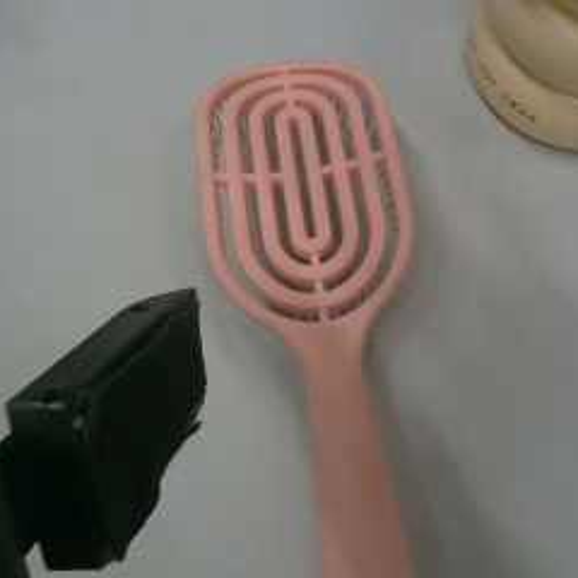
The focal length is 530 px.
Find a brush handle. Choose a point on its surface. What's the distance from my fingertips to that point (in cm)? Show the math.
Where the fingertips would meet: at (411, 319), depth ≈ 11.2 cm
Brush handle: at (364, 552), depth ≈ 15.3 cm
Forward = object depth - fingertip depth = 15.3 - 11.2 = 4.1 cm
Right of the fingertips ≈ -1.0 cm
Down from the fingertips ≈ 7.1 cm
Straight-line distance = √(forward² + right² + down²) = √(4.1² + (-1.0)² + 7.1²) = 8.3 cm
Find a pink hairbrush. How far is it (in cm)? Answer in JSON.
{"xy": [304, 201], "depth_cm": 19.1}
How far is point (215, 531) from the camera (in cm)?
17.8
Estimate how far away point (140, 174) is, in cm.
22.3
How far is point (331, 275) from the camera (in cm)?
18.0
